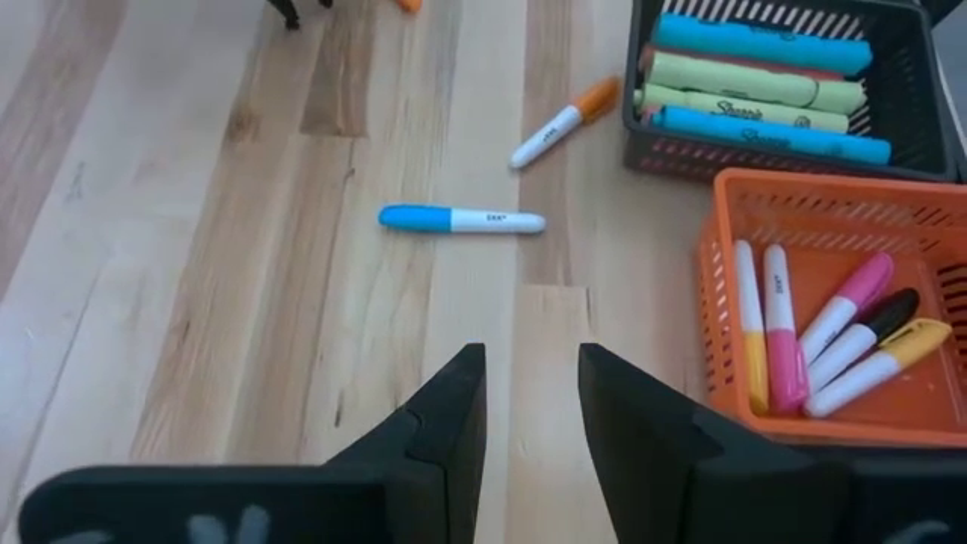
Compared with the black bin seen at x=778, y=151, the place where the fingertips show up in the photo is lower.
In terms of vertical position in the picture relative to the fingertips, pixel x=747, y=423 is further down.
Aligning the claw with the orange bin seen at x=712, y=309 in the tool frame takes 0.097 m right and 0.042 m down.
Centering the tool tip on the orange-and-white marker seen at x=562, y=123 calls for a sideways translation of 0.033 m right.
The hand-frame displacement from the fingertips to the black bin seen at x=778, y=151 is 0.130 m right, 0.028 m up and 0.144 m forward.
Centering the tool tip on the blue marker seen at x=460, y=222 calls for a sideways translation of 0.024 m left.
